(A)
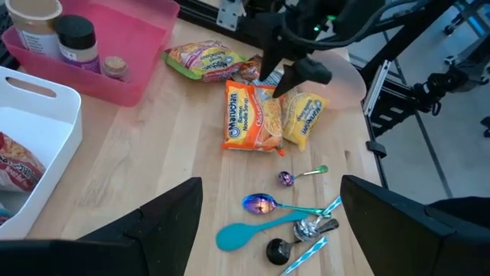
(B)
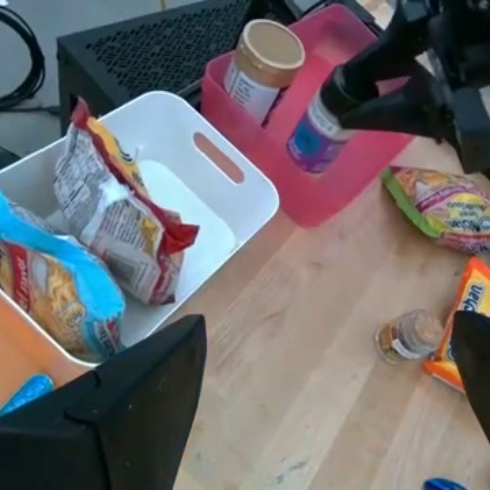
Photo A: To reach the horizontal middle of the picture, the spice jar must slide right.
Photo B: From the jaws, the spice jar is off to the right as seen in the photo.
